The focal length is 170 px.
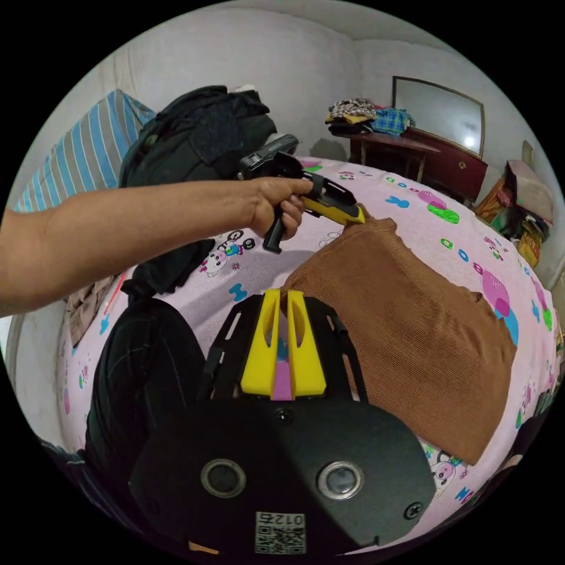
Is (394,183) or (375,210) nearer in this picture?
(375,210)

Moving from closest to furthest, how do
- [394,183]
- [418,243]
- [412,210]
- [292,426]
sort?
[292,426], [418,243], [412,210], [394,183]

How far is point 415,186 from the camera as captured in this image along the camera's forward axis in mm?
542

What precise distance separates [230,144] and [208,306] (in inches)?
20.33

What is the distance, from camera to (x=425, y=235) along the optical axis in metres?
0.372

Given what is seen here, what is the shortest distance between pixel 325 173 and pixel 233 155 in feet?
1.757

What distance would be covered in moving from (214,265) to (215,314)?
0.570 feet

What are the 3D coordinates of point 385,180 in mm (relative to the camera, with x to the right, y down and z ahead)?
(498, -523, 606)

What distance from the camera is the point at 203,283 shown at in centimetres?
43.4

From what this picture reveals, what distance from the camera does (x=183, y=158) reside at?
41.1cm

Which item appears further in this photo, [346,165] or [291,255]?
[346,165]

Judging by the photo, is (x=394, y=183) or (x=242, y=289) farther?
(x=394, y=183)

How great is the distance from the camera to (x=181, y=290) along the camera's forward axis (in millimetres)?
441

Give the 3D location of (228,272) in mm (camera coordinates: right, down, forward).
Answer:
(-146, -46, 439)

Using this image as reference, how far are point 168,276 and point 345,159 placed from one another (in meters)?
3.385

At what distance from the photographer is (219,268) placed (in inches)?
18.01

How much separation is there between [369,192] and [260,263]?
543 mm

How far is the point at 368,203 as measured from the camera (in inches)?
20.04

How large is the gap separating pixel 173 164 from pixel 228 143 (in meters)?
0.210

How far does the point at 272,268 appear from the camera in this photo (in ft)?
1.352

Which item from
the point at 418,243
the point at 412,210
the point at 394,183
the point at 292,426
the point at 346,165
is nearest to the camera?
the point at 292,426

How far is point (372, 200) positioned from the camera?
51.6 centimetres

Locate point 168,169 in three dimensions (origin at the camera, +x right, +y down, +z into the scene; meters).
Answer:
(-0.403, -0.423, 0.413)
